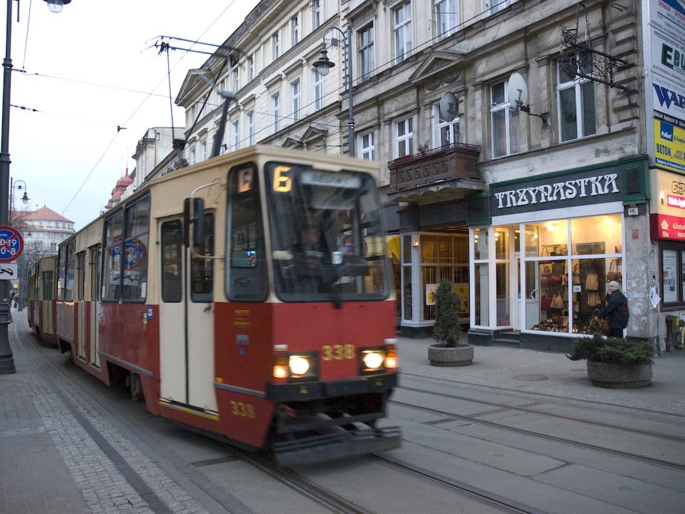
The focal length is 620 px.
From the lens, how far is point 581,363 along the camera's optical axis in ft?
44.9

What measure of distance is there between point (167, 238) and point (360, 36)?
19.7 metres

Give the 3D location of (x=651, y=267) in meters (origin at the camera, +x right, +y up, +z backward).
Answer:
(7.02, -0.24, -14.07)

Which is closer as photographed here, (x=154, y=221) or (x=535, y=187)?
(x=154, y=221)

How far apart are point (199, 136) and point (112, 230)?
35.6 metres

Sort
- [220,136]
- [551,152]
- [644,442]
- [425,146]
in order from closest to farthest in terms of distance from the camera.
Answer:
[644,442]
[220,136]
[551,152]
[425,146]

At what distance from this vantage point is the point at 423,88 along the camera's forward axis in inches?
823

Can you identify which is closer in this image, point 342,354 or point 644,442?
point 342,354

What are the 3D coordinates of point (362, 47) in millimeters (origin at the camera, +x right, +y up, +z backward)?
(775, 8351, -24559)

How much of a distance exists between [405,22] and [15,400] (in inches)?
701

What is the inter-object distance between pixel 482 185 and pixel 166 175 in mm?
12635

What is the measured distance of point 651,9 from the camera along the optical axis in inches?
555

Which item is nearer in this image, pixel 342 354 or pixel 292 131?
pixel 342 354

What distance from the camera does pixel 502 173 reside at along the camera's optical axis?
698 inches

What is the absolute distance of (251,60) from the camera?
36.3m

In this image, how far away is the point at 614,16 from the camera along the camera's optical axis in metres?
14.7

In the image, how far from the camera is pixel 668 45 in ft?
48.2

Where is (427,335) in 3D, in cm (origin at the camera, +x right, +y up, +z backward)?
(294, -271, -2138)

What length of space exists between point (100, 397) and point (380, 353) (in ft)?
20.7

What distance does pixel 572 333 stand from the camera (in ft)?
51.4

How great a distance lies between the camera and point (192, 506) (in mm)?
4954

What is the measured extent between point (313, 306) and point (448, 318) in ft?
27.0

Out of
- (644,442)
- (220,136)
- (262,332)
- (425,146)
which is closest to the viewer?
(262,332)
